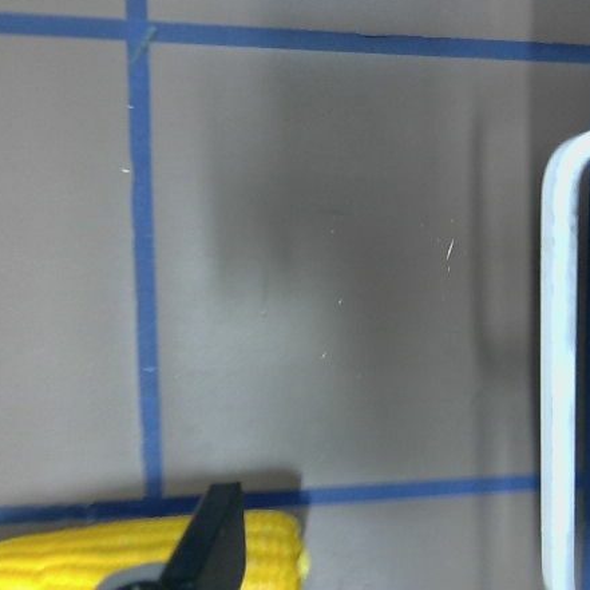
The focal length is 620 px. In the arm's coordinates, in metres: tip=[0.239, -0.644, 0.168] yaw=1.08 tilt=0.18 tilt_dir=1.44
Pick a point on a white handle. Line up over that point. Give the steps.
White handle: pixel (558, 281)
Where the gripper would land: (351, 364)
Offset right in the picture ≈ 0.049 m
Offset up in the picture ≈ 0.051 m
Picture right, in the arm's axes = (cos(yaw), sin(yaw)) = (cos(1.08), sin(1.08)) = (0.471, 0.882)
Picture up, in the arm's axes = (-sin(yaw), cos(yaw)) = (-0.882, 0.471)
Move = offset right × picture right + offset up × picture up = 0.049 × (0.471, 0.882) + 0.051 × (-0.882, 0.471) = (-0.022, 0.067) m
Goal = tip + move = (0.239, -0.644) + (-0.022, 0.067) = (0.217, -0.577) m
Length of the move = √((-0.022)² + 0.067²) = 0.071 m
Lined up before the move (within 0.02 m)? 0.071 ≥ 0.02, so no
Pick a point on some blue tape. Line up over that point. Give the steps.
Blue tape: pixel (377, 493)
Where the gripper would land: (351, 364)
Offset right in the picture ≈ 0.013 m
Offset up in the picture ≈ -0.073 m
Picture right, in the arm's axes = (cos(yaw), sin(yaw)) = (cos(1.08), sin(1.08)) = (0.471, 0.882)
Picture up, in the arm's axes = (-sin(yaw), cos(yaw)) = (-0.882, 0.471)
Move = offset right × picture right + offset up × picture up = 0.013 × (0.471, 0.882) + (-0.073) × (-0.882, 0.471) = (0.071, -0.023) m
Goal = tip + move = (0.239, -0.644) + (0.071, -0.023) = (0.310, -0.667) m
Length of the move = √(0.071² + (-0.023)²) = 0.075 m
Lined up before the move (within 0.02 m)? 0.075 ≥ 0.02, so no
